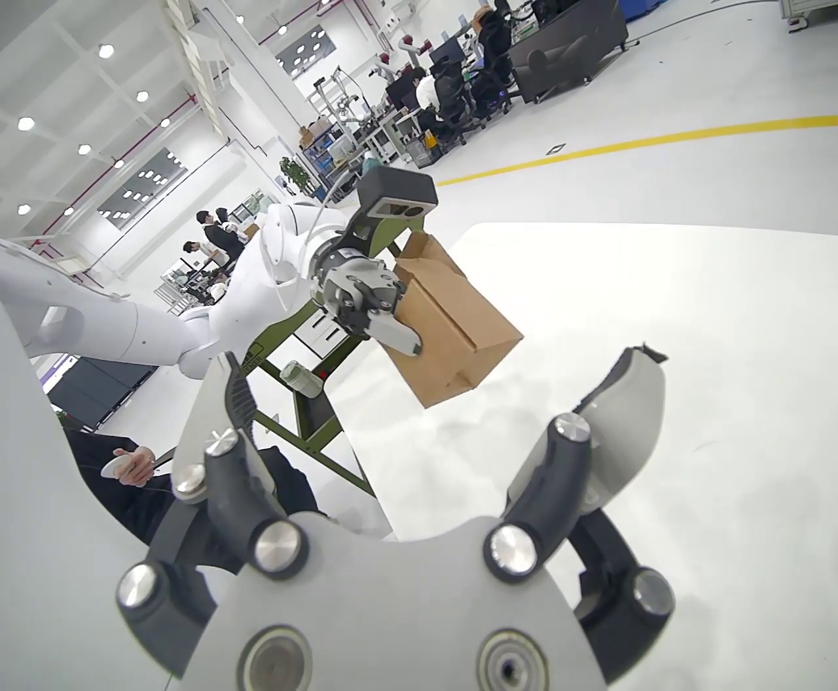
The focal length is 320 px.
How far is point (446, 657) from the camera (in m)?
0.045
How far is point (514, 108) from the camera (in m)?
4.420
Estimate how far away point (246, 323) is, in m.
0.453
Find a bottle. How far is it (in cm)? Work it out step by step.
Location: (295, 375)
Edges: (283, 367), (320, 393)
Size in the image = sqrt((320 - 283)**2 + (393 - 367)**2) = 45 px
True size ~ 14.5 cm
Depth = focal length * true size / size in the image = 320 * 14.5 / 45 = 103.1 cm
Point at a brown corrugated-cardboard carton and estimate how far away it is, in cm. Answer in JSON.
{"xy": [463, 334], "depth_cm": 23.9}
